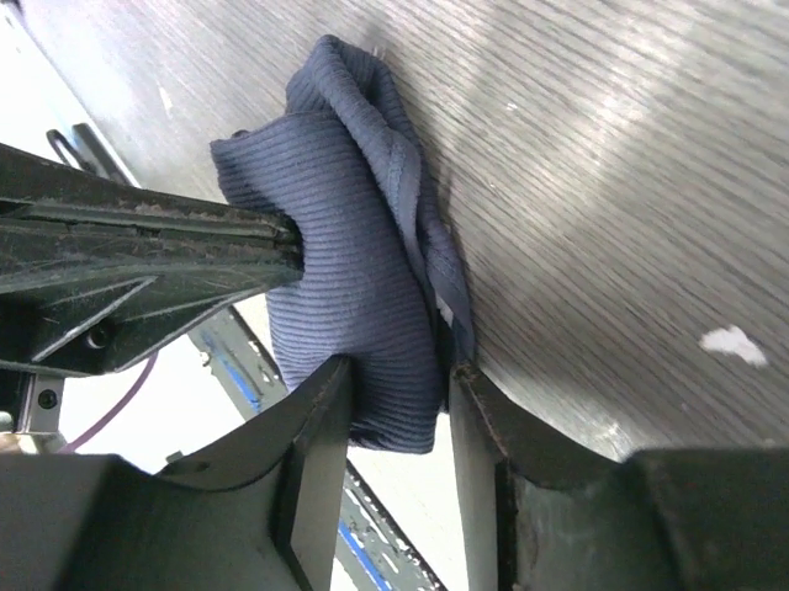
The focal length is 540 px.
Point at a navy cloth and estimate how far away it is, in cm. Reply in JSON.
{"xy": [326, 169], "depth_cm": 12.9}
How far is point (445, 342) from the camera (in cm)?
14.7
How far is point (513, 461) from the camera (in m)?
0.076
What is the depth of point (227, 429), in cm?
46.5
